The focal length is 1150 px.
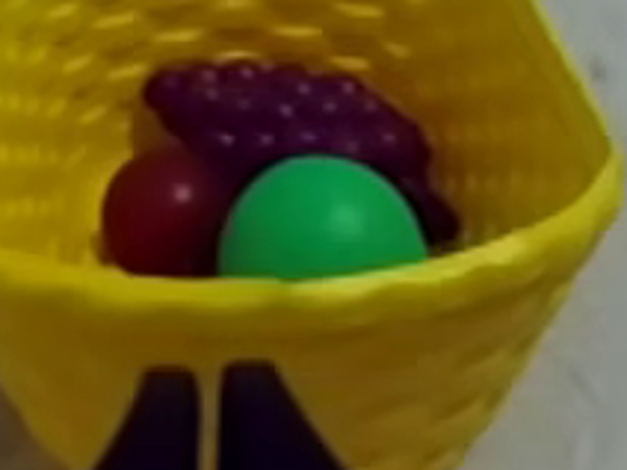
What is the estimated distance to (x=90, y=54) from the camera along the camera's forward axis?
0.430 metres

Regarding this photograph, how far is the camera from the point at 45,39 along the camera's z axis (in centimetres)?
41.1

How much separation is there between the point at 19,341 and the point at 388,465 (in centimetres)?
10.5

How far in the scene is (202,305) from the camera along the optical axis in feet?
0.832

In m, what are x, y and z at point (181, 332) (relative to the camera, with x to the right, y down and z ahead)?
(-0.029, 0.022, 0.257)

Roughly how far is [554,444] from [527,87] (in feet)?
0.373

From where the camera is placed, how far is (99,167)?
0.435 m

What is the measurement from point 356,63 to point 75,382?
207 millimetres

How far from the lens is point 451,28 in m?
0.409

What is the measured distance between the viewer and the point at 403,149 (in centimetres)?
41.0

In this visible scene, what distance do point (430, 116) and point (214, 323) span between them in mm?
190

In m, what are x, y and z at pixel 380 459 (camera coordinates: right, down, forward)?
(0.018, 0.060, 0.305)

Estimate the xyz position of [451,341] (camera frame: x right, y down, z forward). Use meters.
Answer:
(0.034, 0.026, 0.278)

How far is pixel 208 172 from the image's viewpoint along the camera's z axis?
0.398 m

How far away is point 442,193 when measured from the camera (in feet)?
1.357

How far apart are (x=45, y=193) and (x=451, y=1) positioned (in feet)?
0.532

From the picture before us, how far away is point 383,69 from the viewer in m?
0.436
